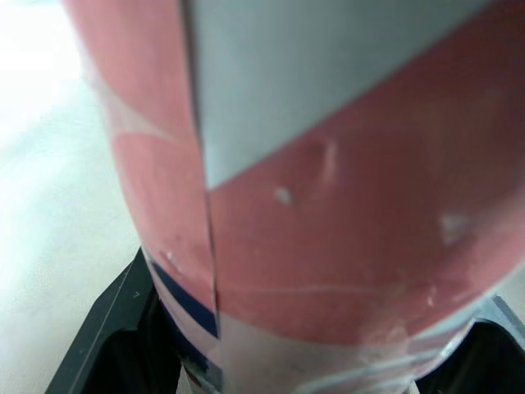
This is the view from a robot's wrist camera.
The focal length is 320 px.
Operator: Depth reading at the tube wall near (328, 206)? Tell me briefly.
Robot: Estimated at 46 mm.
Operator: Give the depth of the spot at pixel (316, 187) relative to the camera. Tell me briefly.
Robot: 46 mm.
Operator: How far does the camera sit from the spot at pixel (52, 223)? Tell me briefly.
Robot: 129 mm, roughly.
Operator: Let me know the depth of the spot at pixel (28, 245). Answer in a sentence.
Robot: It's 121 mm away.
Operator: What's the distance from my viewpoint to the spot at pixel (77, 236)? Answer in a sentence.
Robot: It's about 125 mm away.
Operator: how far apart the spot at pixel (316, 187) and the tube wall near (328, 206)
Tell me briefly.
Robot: Roughly 3 mm in a straight line.
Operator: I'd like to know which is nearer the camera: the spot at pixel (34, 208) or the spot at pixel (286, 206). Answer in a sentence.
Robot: I'd say the spot at pixel (286, 206).
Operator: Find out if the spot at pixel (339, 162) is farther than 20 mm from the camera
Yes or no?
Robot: yes
